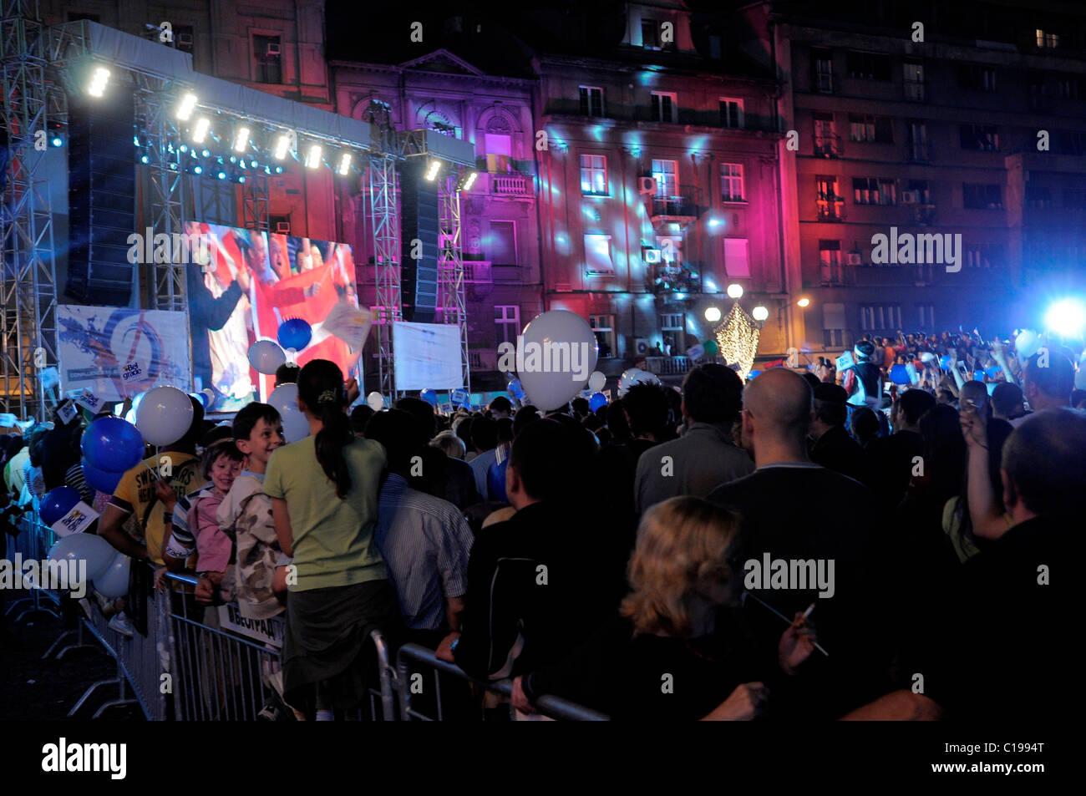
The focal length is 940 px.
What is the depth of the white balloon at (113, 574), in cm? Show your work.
Opposite edges: (116, 553), (116, 599)
Real size ≈ 31.3 cm
Apparent size = 599 - 553 = 46 px
Depth = focal length · real size / apparent size = 940 · 31.3 / 46 = 639.6 cm
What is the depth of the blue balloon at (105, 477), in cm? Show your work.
Opposite edges: (81, 463), (122, 476)
Real size ≈ 32.3 cm
Apparent size = √((122 - 81)² + (476 - 463)²) = 43 px
Depth = focal length · real size / apparent size = 940 · 32.3 / 43 = 706.1 cm
